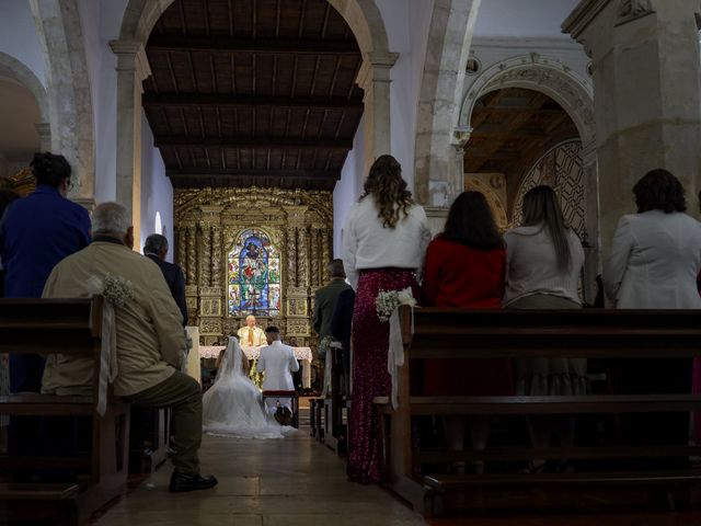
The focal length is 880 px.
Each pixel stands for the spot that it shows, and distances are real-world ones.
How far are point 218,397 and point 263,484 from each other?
5347mm

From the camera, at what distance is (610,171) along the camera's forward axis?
5.51 metres

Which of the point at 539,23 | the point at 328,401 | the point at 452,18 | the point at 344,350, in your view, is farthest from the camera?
the point at 539,23

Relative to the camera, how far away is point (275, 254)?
23.5 meters

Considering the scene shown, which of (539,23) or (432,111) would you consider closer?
(432,111)

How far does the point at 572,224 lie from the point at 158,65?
29.3 feet

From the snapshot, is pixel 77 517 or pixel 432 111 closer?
pixel 77 517

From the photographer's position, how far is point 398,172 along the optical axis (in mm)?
4676

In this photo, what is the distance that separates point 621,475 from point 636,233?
131cm

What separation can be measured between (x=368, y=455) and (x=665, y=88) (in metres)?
2.81

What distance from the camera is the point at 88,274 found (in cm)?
415

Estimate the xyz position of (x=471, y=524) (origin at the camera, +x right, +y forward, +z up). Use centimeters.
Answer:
(45, 325, -96)

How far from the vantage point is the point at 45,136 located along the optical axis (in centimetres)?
1232

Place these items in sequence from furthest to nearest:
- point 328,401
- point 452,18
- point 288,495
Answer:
point 452,18
point 328,401
point 288,495

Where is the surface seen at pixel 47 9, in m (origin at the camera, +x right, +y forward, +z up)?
(-3.20, 9.31, 2.68)

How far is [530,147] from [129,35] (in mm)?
11566

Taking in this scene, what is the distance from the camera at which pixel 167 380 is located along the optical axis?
4129 mm

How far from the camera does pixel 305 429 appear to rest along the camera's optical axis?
1114cm

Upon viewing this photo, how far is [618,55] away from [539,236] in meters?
1.64

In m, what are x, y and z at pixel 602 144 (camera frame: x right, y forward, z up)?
(1.62, 5.65, 0.76)

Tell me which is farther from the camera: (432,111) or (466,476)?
(432,111)

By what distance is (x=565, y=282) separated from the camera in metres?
4.55

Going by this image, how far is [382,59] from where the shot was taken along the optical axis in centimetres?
1099
